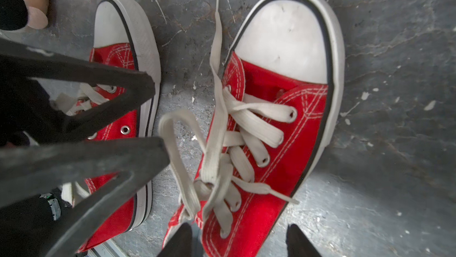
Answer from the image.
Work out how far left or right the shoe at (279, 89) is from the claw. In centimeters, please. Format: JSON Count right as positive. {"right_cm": 2.3}
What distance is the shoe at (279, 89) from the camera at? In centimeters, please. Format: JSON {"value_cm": 11.8}
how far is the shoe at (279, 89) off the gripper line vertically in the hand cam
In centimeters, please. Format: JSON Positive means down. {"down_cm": -5.5}
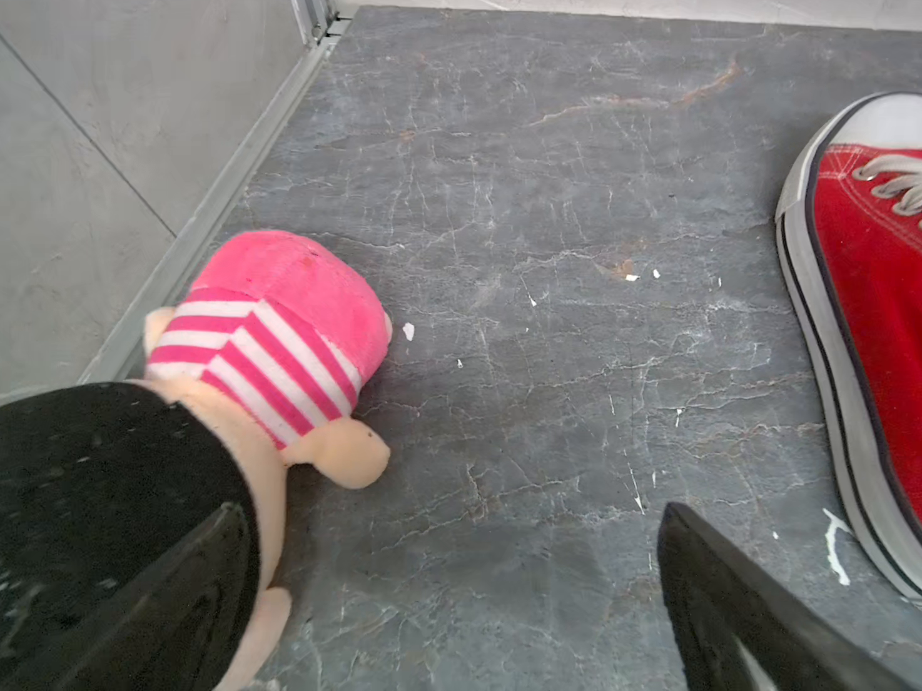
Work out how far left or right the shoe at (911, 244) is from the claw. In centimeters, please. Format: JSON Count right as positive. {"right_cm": 19.9}
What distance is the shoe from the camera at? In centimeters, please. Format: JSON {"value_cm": 18.1}
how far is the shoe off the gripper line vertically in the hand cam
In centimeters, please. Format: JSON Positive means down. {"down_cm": -2.6}
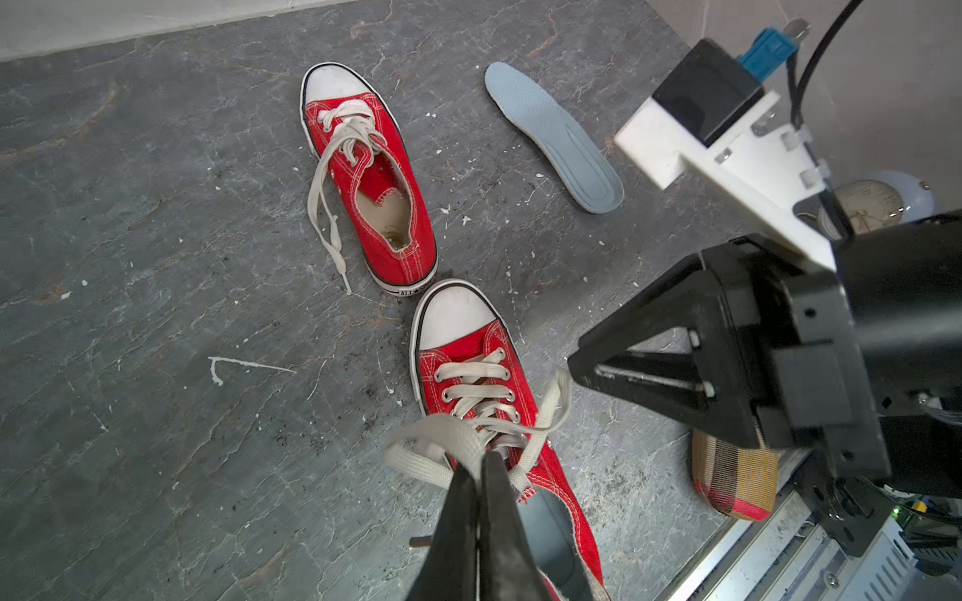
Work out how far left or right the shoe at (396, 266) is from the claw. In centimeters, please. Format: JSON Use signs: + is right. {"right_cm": -6.9}
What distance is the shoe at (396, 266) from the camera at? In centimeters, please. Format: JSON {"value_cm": 27.6}
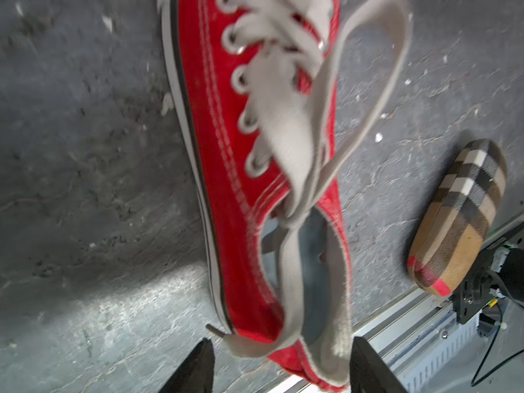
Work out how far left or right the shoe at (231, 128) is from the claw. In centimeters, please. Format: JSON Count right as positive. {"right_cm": -2.0}
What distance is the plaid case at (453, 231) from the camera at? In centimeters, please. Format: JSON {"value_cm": 23.2}
